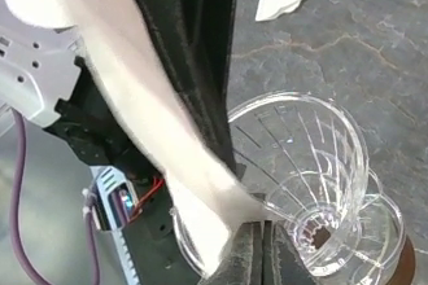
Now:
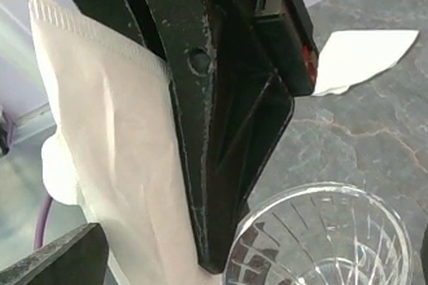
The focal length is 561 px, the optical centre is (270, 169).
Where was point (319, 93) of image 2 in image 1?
[272, 16]
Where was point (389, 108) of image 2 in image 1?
[345, 12]
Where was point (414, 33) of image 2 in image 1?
out of view
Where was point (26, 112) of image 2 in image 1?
out of view
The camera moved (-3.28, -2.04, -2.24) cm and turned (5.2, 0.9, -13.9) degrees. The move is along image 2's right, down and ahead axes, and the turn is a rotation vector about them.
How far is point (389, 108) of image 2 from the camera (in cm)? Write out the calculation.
Match in image 1: (345, 12)
Lens distortion: small
Without the rotation = (345, 12) rotated by (-5.2, -0.9, 13.9) degrees = (363, 86)
Shift in x = 363 − 389 = -26 px
Pixels from centre = 363 − 270 = 93 px
Depth = (focal length × move right − pixels from centre × move ahead) / shift = (561 × (-3.28) − 93 × (-2.24)) / (-26) = (-1840.08 − (-208.32)) / (-26) = -1631.76 / (-26) = 62.8 cm
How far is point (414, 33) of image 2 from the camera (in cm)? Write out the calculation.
Match in image 1: out of view, so can't triangulate
Estimated depth ≈ 68.3 cm
